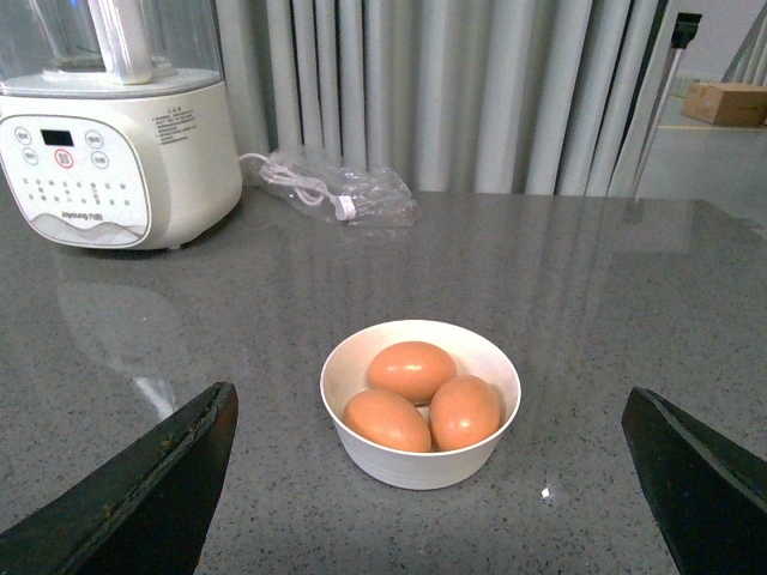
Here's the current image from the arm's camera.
The Euclidean distance from the gripper fingertips to the round white bowl at x=420, y=461 is 6.5 inches.
